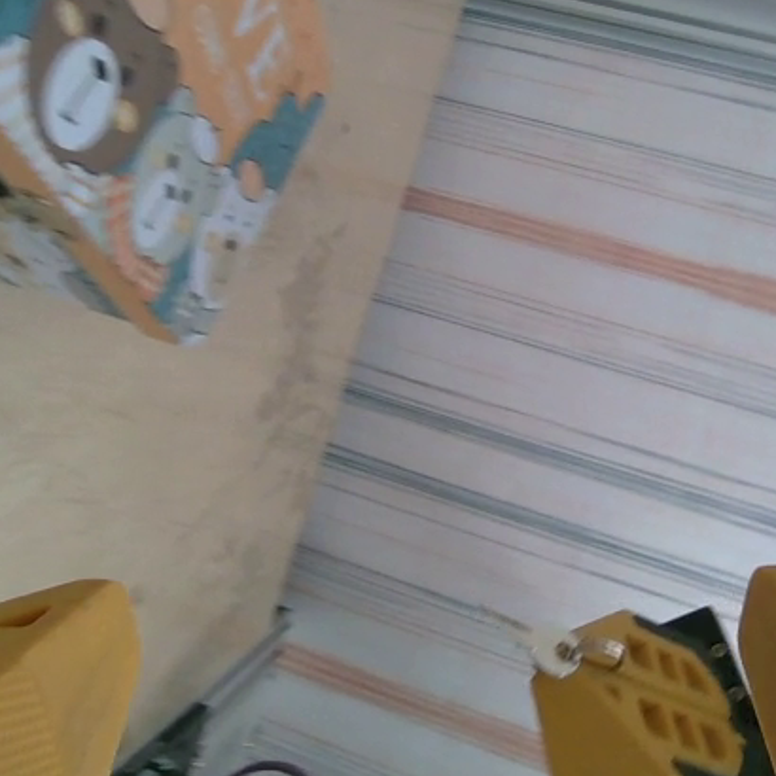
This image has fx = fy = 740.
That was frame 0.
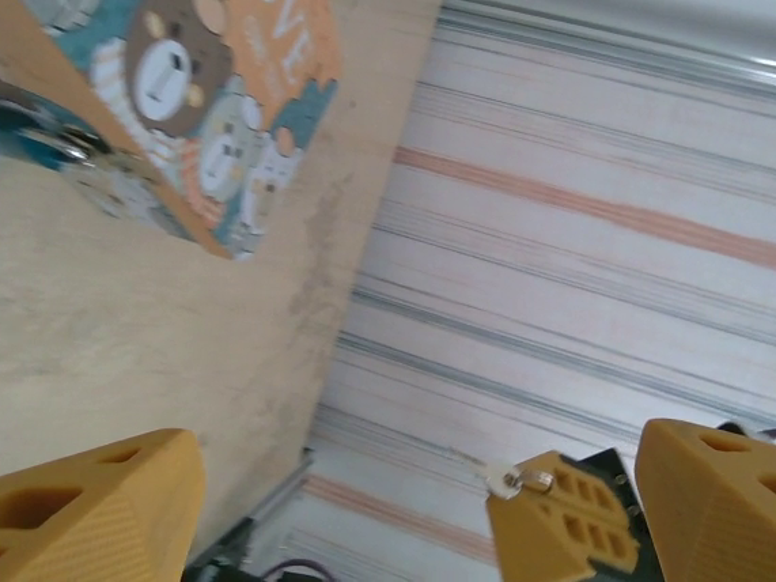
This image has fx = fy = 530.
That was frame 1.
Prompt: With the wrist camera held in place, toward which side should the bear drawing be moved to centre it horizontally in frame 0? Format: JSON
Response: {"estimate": "right"}

